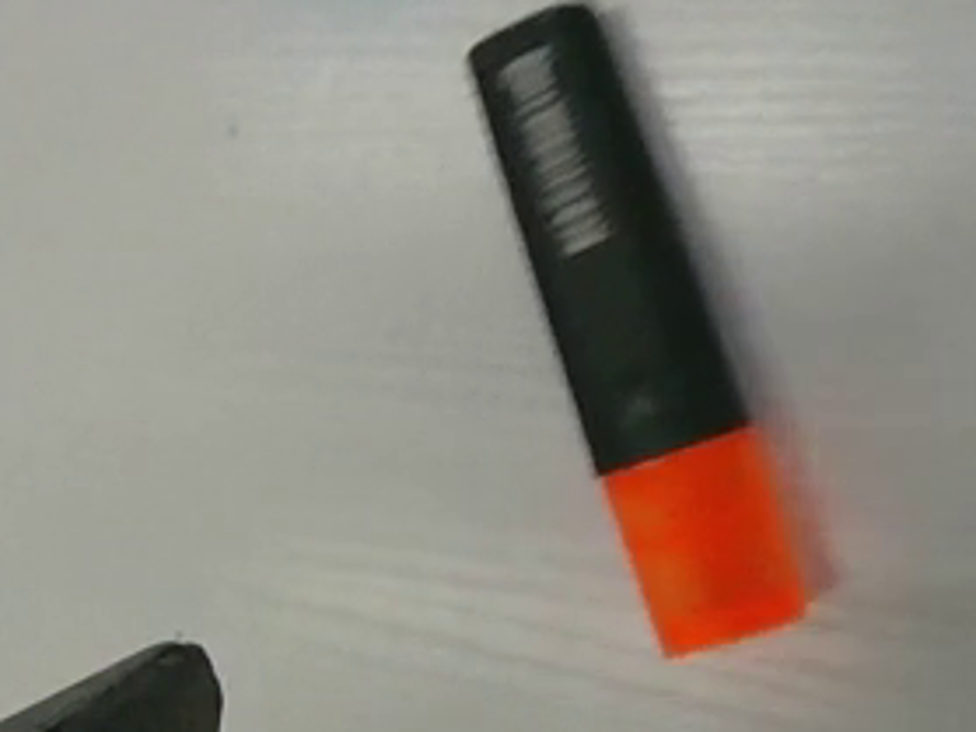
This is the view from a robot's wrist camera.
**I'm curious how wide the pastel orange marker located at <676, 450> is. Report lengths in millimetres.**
25

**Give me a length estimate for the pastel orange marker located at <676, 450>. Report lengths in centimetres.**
10.3

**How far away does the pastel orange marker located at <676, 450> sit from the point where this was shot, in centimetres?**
21.7

